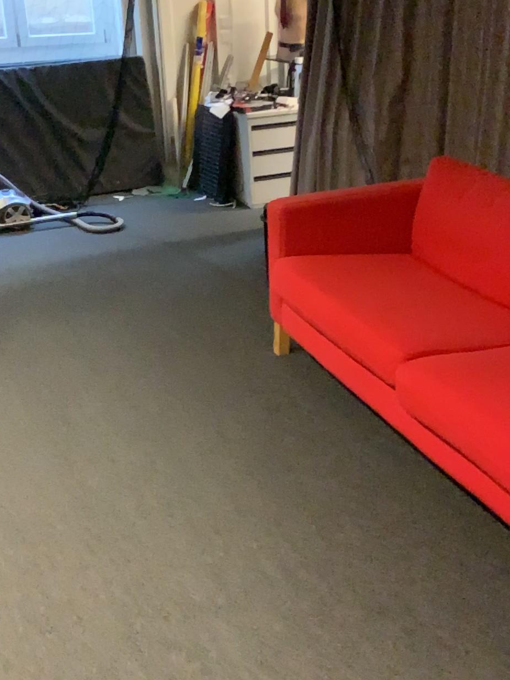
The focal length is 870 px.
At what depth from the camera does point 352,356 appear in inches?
112

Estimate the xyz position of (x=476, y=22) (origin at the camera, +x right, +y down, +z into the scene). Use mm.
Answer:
(929, -1332, 3554)

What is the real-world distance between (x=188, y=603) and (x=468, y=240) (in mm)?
1639

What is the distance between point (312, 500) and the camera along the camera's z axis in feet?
8.49

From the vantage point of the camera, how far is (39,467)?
2.81 m

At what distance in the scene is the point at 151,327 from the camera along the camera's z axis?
382 cm

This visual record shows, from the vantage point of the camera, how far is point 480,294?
303 cm

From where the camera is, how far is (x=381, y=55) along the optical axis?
407 cm

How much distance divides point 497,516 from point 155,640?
3.05 feet

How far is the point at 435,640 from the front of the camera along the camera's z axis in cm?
205

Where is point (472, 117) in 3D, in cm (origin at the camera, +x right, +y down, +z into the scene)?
(95, -97, 371)

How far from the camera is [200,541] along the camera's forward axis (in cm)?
244

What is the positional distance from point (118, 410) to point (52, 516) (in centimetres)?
64

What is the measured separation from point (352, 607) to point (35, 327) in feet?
7.21

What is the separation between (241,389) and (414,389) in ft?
3.17

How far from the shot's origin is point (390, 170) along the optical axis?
4.25m

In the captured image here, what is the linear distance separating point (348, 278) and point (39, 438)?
1203 mm

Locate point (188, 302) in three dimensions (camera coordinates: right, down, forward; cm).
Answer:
(-31, -18, 406)
